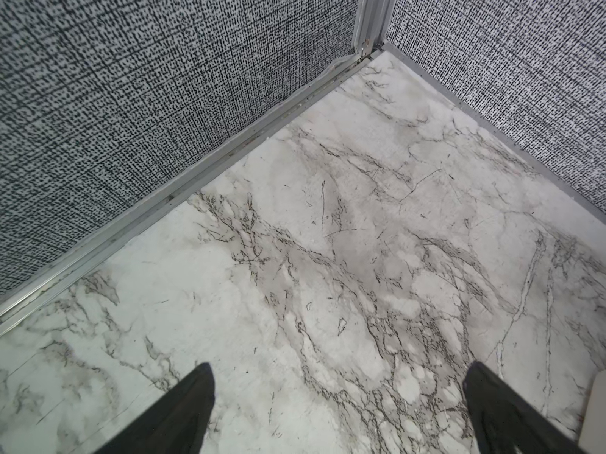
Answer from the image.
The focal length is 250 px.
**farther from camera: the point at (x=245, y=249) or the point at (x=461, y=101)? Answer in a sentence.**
Between the point at (x=245, y=249) and the point at (x=461, y=101), the one lying at greater depth is the point at (x=461, y=101).

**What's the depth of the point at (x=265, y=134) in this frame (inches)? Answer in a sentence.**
From the lens, the point at (x=265, y=134) is about 13 in away.

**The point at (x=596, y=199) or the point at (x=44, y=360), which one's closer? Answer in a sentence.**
The point at (x=44, y=360) and the point at (x=596, y=199) differ in depth, and the closer of them is the point at (x=44, y=360).

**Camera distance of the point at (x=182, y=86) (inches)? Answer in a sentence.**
Seen from the camera, the point at (x=182, y=86) lies at a depth of 12 in.

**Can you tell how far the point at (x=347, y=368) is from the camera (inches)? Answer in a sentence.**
The distance between the camera and the point at (x=347, y=368) comes out to 9 in.

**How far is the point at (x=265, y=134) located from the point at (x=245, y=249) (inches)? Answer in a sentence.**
A string stretched from the point at (x=265, y=134) to the point at (x=245, y=249) would measure 6 in.

